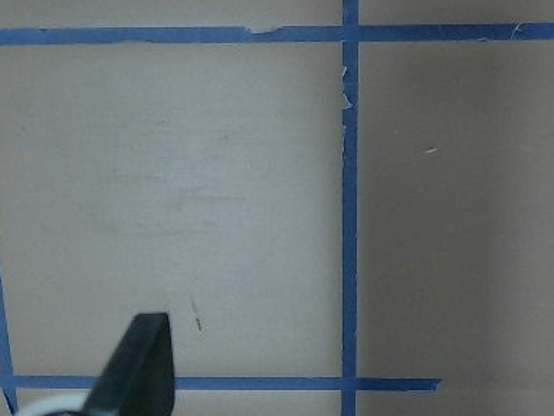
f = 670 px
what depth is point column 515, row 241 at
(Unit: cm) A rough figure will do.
About 43 cm from the camera.
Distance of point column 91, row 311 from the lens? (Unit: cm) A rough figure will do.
The camera is 47 cm from point column 91, row 311.
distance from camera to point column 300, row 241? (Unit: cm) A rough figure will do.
Approximately 44 cm.
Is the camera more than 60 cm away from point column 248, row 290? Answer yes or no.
No.
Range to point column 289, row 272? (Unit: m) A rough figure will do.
Somewhere near 0.45 m.
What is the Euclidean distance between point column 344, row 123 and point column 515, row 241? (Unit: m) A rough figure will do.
Close to 0.13 m.
